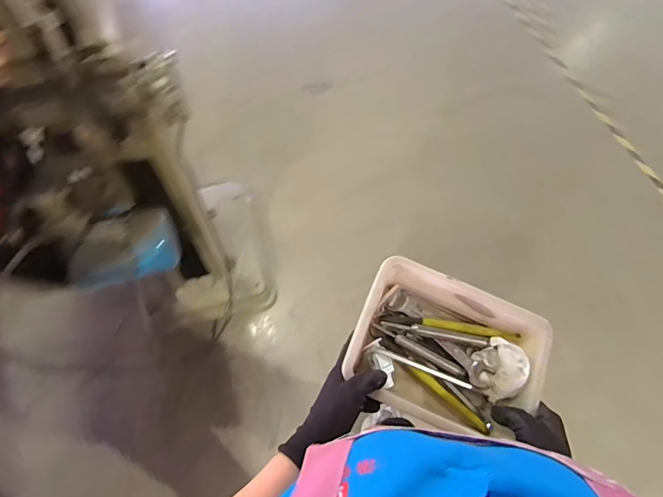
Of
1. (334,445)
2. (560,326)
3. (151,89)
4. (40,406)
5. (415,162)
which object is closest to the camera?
(334,445)

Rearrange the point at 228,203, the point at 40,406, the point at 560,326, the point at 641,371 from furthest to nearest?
the point at 560,326
the point at 641,371
the point at 228,203
the point at 40,406

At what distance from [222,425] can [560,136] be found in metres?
2.280

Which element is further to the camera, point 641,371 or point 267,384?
point 641,371

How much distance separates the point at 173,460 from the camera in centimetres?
129.0

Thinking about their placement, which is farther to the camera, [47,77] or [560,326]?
[560,326]

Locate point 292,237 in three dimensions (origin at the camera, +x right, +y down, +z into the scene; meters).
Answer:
(-0.227, -0.066, 2.407)

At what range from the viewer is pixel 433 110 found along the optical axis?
243.8 centimetres

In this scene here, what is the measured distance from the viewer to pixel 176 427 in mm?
1336

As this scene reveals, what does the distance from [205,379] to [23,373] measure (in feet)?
1.879

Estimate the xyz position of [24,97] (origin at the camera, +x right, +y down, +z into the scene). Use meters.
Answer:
(-0.537, -0.263, 0.718)

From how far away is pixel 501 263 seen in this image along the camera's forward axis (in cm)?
231.8

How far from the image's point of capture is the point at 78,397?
4.407 feet

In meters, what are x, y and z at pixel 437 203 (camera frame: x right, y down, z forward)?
(0.621, -0.262, 2.397)

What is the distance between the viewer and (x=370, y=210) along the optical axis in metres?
2.370

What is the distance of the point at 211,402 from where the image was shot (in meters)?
1.393

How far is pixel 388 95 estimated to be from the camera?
235.7 centimetres

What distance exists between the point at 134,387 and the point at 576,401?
6.433ft

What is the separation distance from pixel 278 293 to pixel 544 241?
1.551 meters

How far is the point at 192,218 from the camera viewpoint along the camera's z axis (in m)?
1.091

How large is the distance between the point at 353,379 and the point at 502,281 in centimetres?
206.3

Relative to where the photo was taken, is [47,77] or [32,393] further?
[32,393]

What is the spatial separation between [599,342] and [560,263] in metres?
0.437
